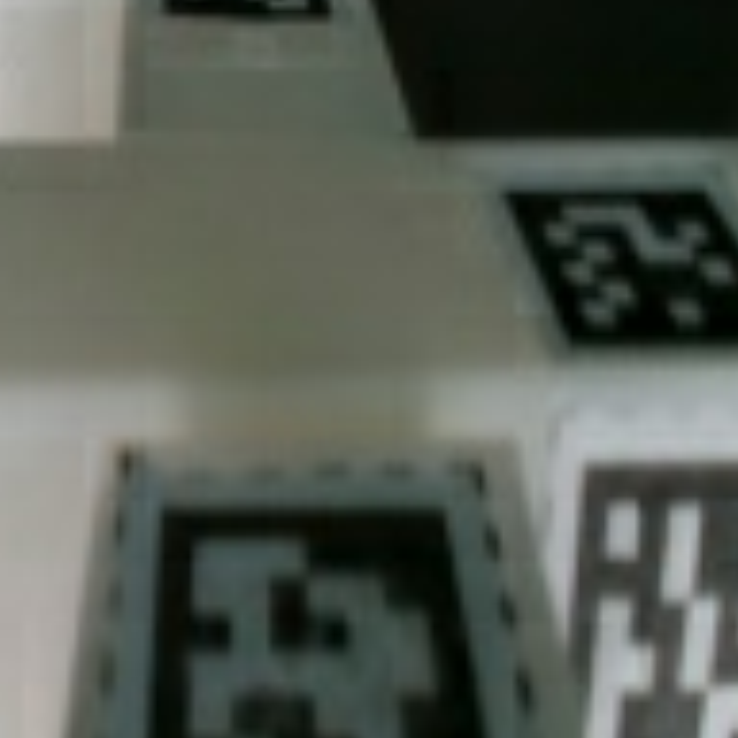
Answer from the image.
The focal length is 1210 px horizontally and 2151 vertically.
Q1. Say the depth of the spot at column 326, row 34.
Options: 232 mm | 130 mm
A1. 130 mm

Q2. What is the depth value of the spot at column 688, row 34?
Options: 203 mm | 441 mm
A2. 203 mm

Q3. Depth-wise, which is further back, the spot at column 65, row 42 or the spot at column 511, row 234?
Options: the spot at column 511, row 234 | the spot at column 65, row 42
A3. the spot at column 65, row 42

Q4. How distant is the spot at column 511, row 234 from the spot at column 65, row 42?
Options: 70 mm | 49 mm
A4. 70 mm

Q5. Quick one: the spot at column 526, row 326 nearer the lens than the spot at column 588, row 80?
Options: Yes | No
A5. Yes

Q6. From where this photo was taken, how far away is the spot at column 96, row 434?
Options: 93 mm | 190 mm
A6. 93 mm

